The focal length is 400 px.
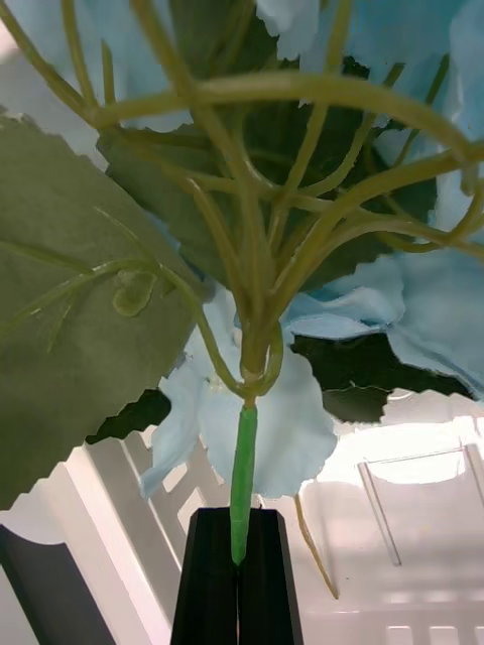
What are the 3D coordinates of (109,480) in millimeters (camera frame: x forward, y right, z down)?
(170, -56, 68)

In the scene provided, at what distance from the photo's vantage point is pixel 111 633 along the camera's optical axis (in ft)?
1.25

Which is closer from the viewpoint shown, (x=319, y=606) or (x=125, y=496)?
(x=125, y=496)

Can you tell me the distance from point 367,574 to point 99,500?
0.624 ft

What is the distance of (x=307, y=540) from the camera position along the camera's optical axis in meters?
0.26

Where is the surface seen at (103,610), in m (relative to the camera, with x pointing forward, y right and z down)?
(0.373, -0.130, 0.275)

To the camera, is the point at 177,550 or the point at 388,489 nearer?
the point at 177,550

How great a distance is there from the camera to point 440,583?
0.794ft

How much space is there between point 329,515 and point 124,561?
0.445 ft

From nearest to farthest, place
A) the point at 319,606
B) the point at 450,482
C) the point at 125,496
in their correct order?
1. the point at 125,496
2. the point at 450,482
3. the point at 319,606

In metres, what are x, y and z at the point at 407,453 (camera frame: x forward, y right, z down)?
(0.228, 0.098, 0.076)

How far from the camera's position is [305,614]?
274 mm

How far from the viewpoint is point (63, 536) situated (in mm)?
362

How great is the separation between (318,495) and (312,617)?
0.10 meters

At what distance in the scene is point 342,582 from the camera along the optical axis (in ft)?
0.87

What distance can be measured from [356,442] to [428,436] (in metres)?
0.04

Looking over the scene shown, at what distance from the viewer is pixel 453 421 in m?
0.22

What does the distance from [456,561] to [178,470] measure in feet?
0.58

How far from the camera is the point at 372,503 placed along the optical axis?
24.3 centimetres

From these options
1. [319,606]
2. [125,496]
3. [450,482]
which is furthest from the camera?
[319,606]

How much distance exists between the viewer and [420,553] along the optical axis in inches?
9.51

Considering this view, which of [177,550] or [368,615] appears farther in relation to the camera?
[368,615]
